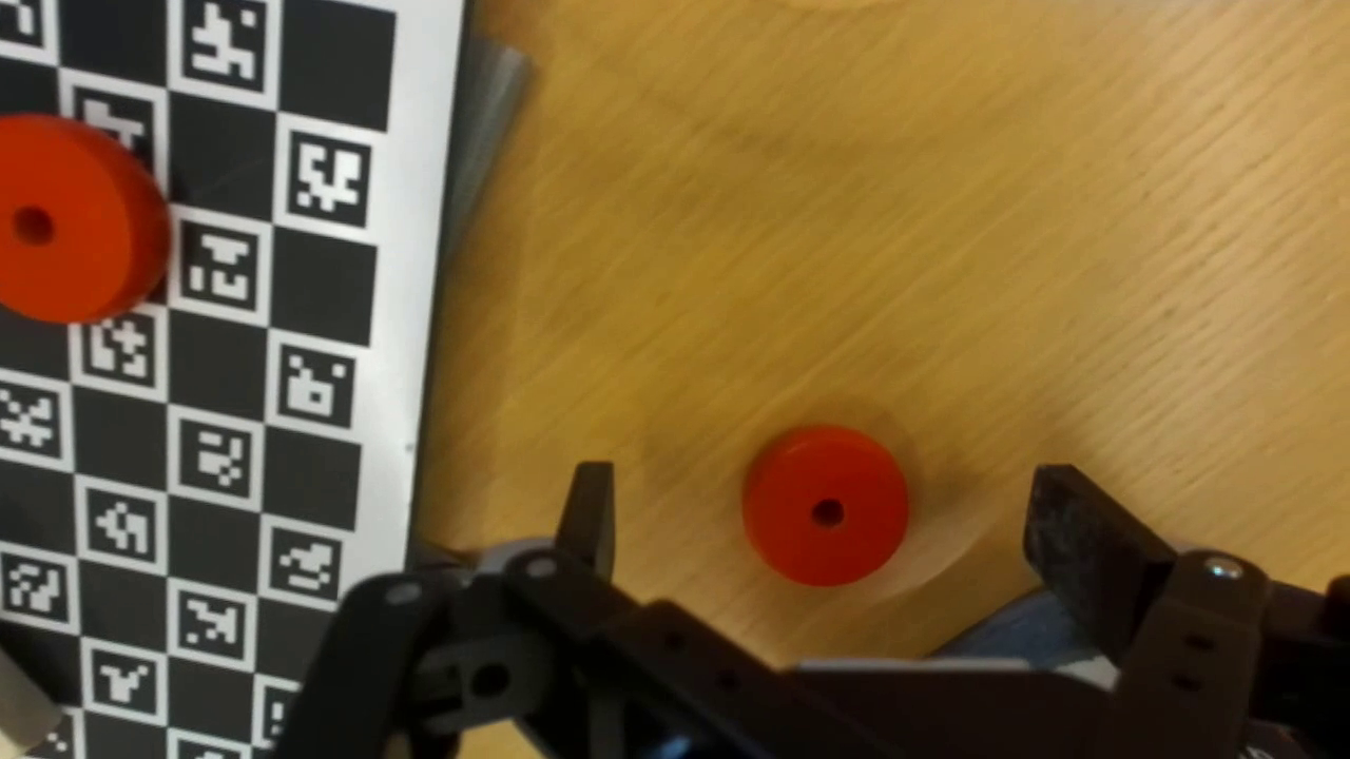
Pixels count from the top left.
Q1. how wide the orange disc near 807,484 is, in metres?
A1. 0.037 m.

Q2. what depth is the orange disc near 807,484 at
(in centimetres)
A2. 16.9 cm.

